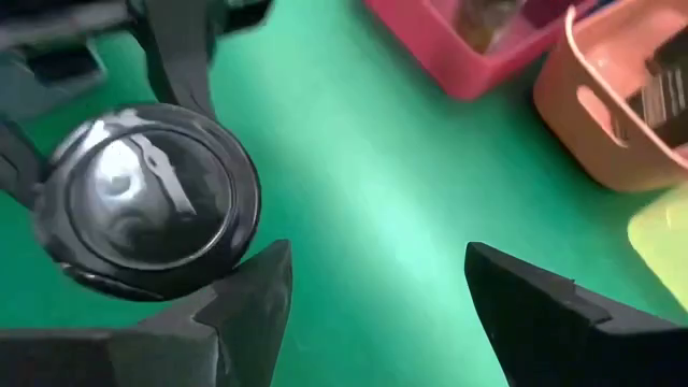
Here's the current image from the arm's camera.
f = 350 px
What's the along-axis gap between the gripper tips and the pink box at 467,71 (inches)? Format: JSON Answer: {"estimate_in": 7.3}
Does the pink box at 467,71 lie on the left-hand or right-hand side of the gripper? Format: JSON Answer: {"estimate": "right"}
